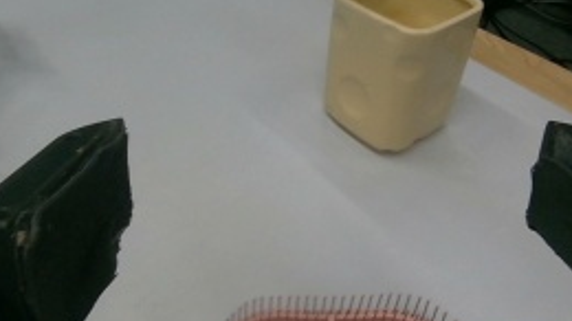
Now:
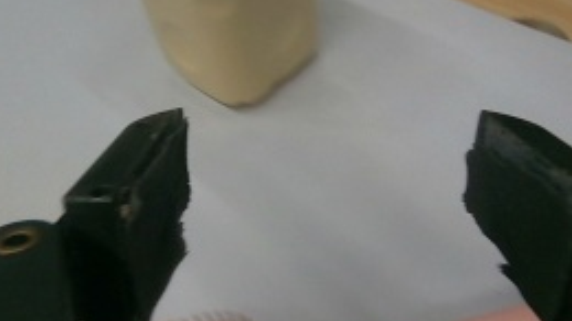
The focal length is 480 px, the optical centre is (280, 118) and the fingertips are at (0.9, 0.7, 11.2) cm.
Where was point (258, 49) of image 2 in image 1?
[418, 111]
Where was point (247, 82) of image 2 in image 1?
[402, 135]
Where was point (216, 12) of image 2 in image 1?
[406, 77]
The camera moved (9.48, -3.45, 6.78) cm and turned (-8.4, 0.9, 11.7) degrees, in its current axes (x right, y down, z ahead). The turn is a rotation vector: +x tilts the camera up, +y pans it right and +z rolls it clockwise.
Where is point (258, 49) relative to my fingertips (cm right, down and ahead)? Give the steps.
In image 1: (418, 111)
Lens distortion: small
Corrected for the turn = (418, 111) rotated by (8.4, -0.9, -11.7) degrees = (401, 13)
Parallax in x = 401 - 258 = 143 px
Pixels from centre = 401 - 280 = 121 px
Depth = (focal length × move right - pixels from centre × move ahead) / parallax = (480 × 9.48 - 121 × 6.78) / 143 = (4550.4 - 820.38) / 143 = 3730.02 / 143 = 26.1 cm
Right of the camera = (x - centre x) × depth / focal length = (258 - 280) × 26.1 / 480 = -1.2 cm
Down from the camera = (y - centre y) × depth / focal length = (49 - 118) × 26.1 / 480 = -3.8 cm
From the fingertips = (right, down, depth) - fingertips = (-1.2, -3.8, 26.1) - (0.9, 0.7, 11.2) = (-2.1, -4.5, 14.9) cm
Between the fingers? no
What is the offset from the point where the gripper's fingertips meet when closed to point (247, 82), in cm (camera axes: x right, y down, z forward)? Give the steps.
In image 1: (402, 135)
Lens distortion: small
Corrected for the turn = (402, 135) rotated by (8.4, -0.9, -11.7) degrees = (389, 40)
Parallax in x = 389 - 247 = 142 px
Pixels from centre = 389 - 280 = 109 px
Depth = (focal length × move right - pixels from centre × move ahead) / parallax = (480 × 9.48 - 109 × 6.78) / 142 = (4550.4 - 739.02) / 142 = 3811.38 / 142 = 26.8 cm
Right of the camera = (x - centre x) × depth / focal length = (247 - 280) × 26.8 / 480 = -1.8 cm
Down from the camera = (y - centre y) × depth / focal length = (82 - 118) × 26.8 / 480 = -2.0 cm
From the fingertips = (right, down, depth) - fingertips = (-1.8, -2.0, 26.8) - (0.9, 0.7, 11.2) = (-2.7, -2.7, 15.6) cm
Between the fingers? no
